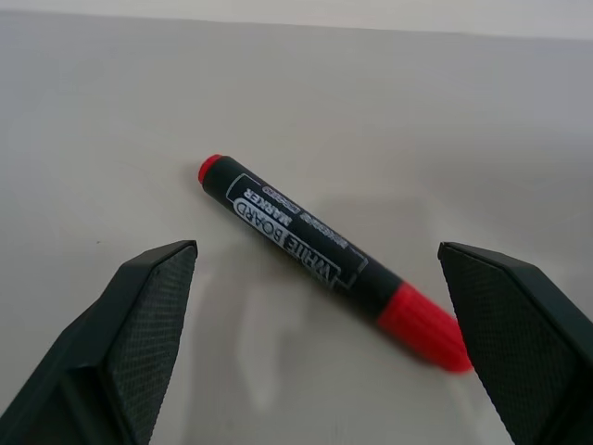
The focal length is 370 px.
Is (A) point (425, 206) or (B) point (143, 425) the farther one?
(A) point (425, 206)

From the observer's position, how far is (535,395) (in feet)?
0.21

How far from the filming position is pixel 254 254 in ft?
0.46

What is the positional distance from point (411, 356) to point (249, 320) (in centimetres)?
5.6

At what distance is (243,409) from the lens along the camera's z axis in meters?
0.11

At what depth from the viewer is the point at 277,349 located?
0.393 ft

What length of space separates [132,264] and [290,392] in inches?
2.53

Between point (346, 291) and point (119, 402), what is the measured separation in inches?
3.13

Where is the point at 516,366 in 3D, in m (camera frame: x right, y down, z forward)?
(0.042, 0.027, 0.069)

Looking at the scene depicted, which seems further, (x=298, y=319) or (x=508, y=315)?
(x=298, y=319)

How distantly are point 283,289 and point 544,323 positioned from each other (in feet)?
0.28

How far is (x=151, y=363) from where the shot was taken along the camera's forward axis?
71 mm

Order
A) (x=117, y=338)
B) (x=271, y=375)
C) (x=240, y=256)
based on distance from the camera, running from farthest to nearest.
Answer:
(x=240, y=256)
(x=271, y=375)
(x=117, y=338)

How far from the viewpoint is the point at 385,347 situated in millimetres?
123

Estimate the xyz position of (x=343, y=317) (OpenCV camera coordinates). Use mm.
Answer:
(18, 32, 128)

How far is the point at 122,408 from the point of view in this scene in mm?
61

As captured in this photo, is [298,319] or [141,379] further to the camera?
[298,319]

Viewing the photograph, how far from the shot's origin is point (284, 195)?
14.1 centimetres

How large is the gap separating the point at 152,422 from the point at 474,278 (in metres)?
0.08

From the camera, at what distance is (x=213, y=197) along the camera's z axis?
0.477 feet

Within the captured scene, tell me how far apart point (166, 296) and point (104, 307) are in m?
0.02

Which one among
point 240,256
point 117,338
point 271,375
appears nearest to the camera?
point 117,338

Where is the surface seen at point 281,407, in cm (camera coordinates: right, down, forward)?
(-0.3, 5.3, 10.8)
